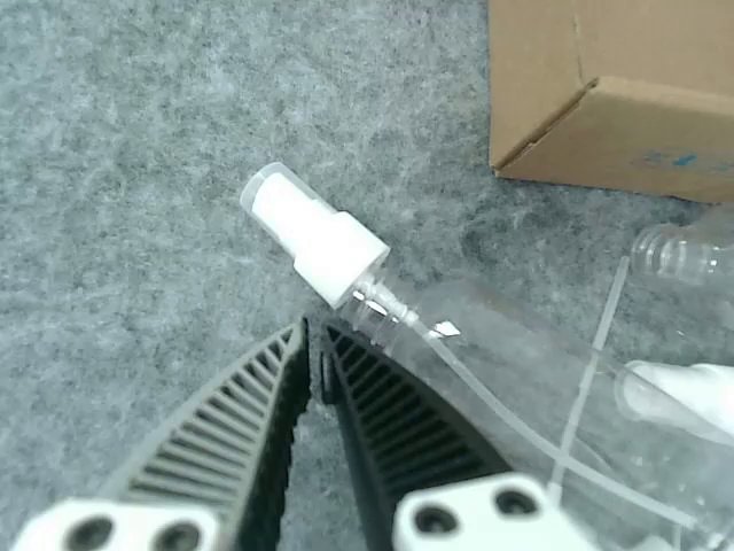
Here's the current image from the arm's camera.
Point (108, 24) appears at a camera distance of 15.1 cm.
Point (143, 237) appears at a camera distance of 14.2 cm.
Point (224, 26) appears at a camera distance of 15.5 cm.
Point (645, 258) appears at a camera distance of 16.1 cm.
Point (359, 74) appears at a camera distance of 15.7 cm.
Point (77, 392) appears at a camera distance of 13.4 cm.
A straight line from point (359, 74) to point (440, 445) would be 11.4 cm long.
